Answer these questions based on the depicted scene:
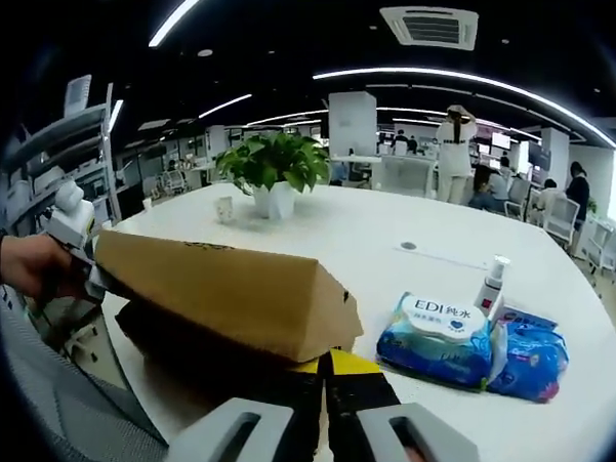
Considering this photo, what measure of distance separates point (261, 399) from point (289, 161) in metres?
0.667

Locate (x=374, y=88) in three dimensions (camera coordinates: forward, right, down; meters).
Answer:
(4.408, 1.569, -3.632)

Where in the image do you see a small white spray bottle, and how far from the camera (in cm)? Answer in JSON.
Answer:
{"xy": [489, 283], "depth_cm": 21.4}

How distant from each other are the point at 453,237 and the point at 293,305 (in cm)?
63.3

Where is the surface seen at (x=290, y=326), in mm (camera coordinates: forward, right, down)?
(79, -7, 37)

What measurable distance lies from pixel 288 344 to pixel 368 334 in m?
0.237

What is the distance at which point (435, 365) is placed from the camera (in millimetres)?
176

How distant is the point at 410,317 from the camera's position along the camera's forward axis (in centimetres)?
21.4

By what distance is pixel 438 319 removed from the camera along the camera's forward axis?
0.651 feet

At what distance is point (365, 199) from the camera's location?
94.6cm

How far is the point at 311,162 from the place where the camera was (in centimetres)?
68.1

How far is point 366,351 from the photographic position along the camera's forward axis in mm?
241

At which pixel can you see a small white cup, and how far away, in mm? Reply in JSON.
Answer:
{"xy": [224, 208], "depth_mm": 744}

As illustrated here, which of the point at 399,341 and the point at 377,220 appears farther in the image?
the point at 377,220

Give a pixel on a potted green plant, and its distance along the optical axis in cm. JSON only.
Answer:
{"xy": [273, 170], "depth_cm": 60.2}

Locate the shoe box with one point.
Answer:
[221,283]

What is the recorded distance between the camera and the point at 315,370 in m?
0.080

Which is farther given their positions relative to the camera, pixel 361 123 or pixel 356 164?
pixel 361 123

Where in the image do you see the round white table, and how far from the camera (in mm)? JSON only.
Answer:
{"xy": [416, 273], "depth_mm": 396}

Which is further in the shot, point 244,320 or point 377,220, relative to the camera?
point 377,220

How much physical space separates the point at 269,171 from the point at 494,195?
114.84 inches

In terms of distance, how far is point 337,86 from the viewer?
14.899 feet
